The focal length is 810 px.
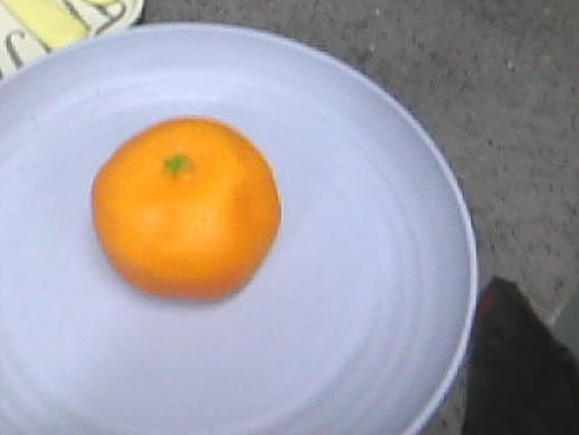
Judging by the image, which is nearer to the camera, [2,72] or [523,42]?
[2,72]

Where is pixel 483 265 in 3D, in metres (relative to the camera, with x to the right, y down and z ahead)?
(0.082, 0.020, 0.358)

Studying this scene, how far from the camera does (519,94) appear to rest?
0.409m

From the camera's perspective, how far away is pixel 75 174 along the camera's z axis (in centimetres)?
35.3

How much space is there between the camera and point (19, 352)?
1.006ft

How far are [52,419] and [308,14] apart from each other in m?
0.242

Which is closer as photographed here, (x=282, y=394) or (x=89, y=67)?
(x=282, y=394)

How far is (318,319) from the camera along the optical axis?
0.332 m

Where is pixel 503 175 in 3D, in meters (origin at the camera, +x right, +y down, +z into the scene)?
(0.097, -0.019, 0.383)

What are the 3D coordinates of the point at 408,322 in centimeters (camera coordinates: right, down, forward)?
(4.6, 4.1, 32.7)

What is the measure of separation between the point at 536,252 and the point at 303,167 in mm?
106

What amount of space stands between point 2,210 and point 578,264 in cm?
24.6

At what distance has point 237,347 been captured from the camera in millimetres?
321

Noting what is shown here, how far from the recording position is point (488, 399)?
104 mm

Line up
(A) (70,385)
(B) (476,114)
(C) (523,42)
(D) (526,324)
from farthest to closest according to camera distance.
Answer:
(C) (523,42)
(B) (476,114)
(A) (70,385)
(D) (526,324)

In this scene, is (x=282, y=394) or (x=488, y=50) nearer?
(x=282, y=394)

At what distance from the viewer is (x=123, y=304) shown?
325mm

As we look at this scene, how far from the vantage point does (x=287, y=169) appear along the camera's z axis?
36.8 centimetres

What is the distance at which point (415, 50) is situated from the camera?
0.418m

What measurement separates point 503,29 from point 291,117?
0.131 m

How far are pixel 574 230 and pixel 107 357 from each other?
208 millimetres

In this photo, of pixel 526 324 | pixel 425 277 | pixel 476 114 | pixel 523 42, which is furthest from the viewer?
pixel 523 42

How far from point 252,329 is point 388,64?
0.530ft
